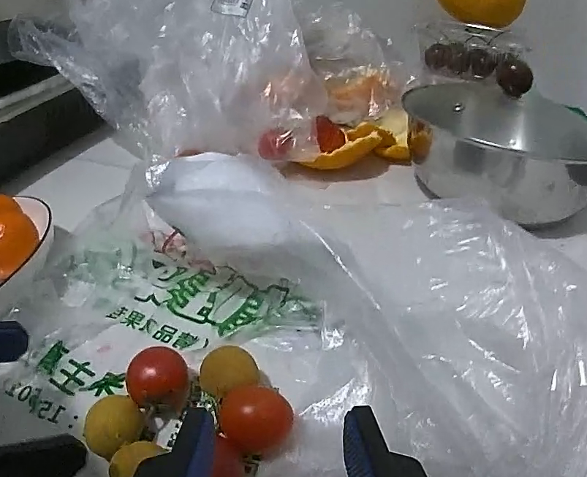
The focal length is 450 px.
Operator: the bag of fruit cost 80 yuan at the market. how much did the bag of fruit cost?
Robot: it cost 80 yuan.
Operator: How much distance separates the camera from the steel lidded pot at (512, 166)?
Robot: 261mm
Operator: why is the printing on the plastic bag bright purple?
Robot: the printing on the bag is actually mostly green, not purple.
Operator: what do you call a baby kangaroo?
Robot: a joey
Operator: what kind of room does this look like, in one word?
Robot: kitchen
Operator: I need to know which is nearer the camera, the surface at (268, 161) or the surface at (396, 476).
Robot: the surface at (396, 476)
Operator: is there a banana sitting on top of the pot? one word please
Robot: no
